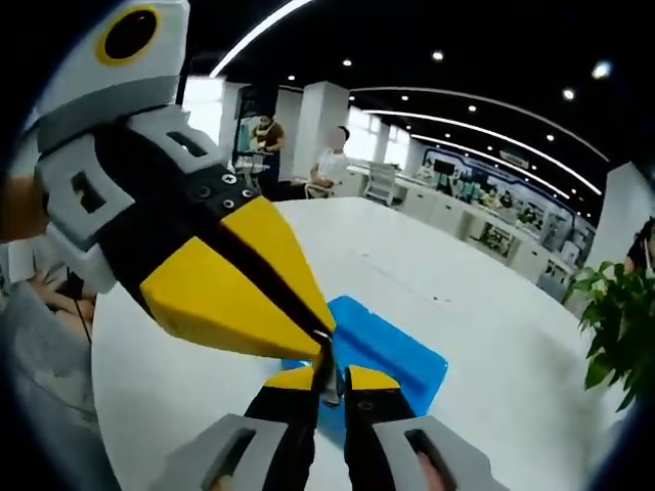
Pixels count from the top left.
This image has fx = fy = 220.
Relative to the camera, is pixel (441, 129) nearer than pixel (259, 172)?

no

From the camera, how far is the container located at (394, 358)? Report lengths in centimetres.

25 cm

Give the depth of pixel (402, 154) relative to the camera. Report lengths in centimetres.

539 cm

Tell me if pixel (455, 381) is farther away than pixel (469, 222).

no

Pixel (491, 199) is how far from the camera? Report lengths in centimetres.

379 cm

So how far away from us is pixel (476, 150) in this picture? Report lengths in centimetres.

415 cm

Estimate the true distance between the container located at (394, 358) and pixel (259, 172). Report lengths in centimetres.

227 cm

